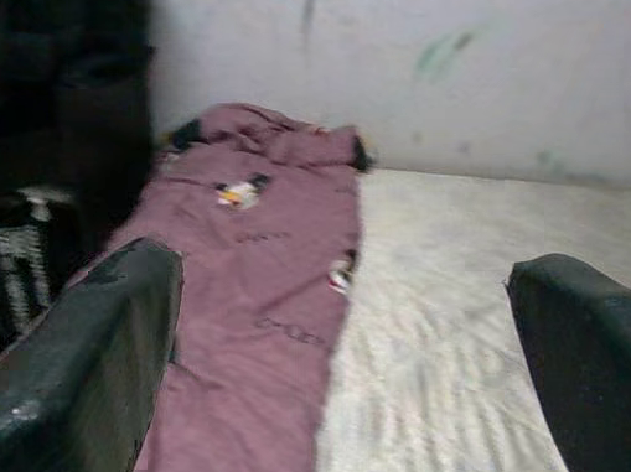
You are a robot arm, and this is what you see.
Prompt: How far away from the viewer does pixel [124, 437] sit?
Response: The depth is 7.2 centimeters.

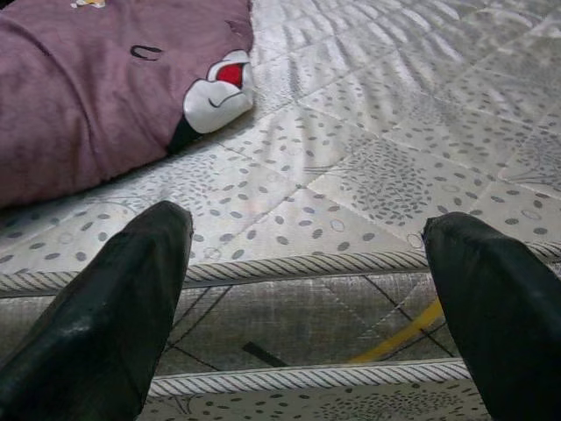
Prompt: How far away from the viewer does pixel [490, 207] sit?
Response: The depth is 24.5 centimeters.

